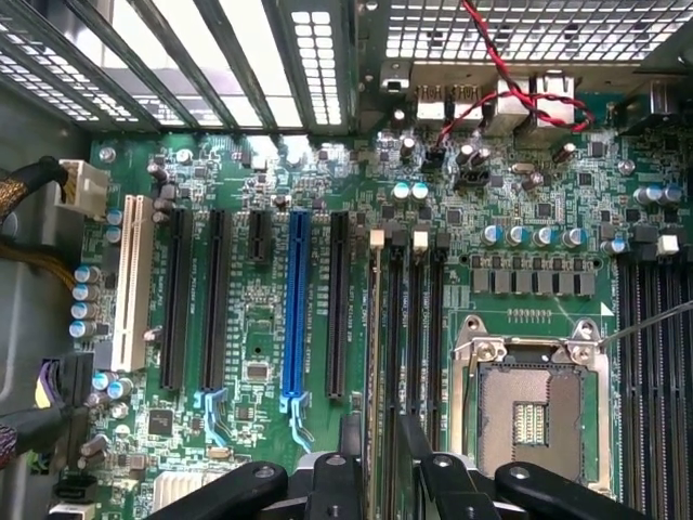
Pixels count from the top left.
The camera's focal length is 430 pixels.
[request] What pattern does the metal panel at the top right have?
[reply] It has a grid of small openings that let light through.
[request] does the spot at pixel column 248, row 390 exceed 16cm in distance from the camera
[reply] Yes.
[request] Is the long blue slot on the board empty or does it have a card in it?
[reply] Empty
[request] Checking: how far is the socket located at column 530, row 400 from the spot at pixel column 483, row 467 (centimeters)? Just the number.
[reply] 4.0
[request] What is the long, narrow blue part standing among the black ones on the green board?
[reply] An expansion card slot
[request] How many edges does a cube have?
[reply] Twelve
[request] please estimate depth for the ram located at column 377, row 325
Answer in centimeters. Just the number.
[reply] 21.2
